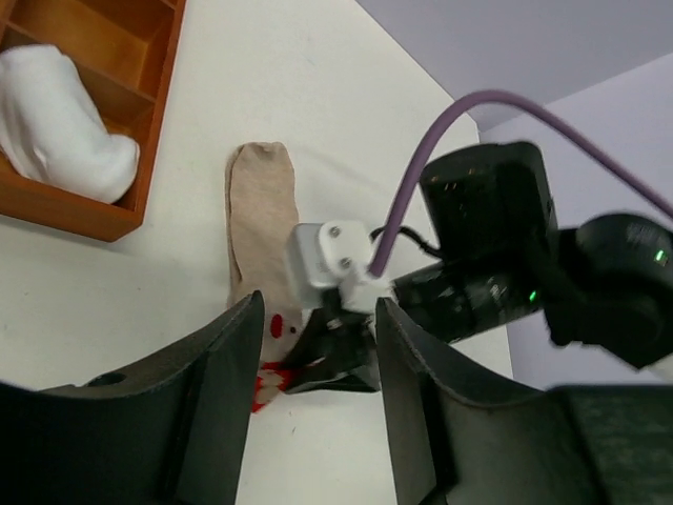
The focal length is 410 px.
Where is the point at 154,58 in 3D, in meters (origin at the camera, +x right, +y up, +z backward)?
(-0.136, 0.148, -0.306)

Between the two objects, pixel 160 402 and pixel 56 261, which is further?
pixel 56 261

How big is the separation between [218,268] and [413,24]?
1.835ft

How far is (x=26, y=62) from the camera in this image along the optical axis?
0.218 meters

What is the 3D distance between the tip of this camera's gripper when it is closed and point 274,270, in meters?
0.231

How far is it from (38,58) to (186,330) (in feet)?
0.619

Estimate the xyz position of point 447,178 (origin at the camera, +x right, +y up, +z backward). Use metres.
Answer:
(0.063, 0.043, -0.231)

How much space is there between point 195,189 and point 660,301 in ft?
1.037

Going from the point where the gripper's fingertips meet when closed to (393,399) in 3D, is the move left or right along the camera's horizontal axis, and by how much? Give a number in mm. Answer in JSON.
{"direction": "right", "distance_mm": 21}

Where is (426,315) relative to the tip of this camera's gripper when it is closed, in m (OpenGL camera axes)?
(0.064, -0.020, -0.113)

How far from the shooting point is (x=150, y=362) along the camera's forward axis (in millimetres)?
86

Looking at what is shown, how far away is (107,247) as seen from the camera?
0.273 meters

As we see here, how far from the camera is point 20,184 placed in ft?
0.687

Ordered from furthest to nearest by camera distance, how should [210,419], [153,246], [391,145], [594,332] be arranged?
[391,145] > [153,246] > [594,332] > [210,419]

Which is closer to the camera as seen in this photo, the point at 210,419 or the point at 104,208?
the point at 210,419

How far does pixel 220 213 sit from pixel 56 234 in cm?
12.2

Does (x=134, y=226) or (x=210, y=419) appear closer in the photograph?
(x=210, y=419)

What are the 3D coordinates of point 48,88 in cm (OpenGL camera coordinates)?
(-15.6, 9.1, -22.2)

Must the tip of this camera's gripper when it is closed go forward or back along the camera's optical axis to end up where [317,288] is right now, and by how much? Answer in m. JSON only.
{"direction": "forward", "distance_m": 0.049}

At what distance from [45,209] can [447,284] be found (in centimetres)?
24.2

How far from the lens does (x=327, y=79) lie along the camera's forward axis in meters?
0.506

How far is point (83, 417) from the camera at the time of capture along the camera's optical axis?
0.046 metres

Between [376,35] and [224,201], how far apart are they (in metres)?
0.438

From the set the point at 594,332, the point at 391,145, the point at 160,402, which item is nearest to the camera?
the point at 160,402

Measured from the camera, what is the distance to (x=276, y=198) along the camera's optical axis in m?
0.389

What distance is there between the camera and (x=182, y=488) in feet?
0.249

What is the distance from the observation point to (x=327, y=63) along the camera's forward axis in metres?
0.513
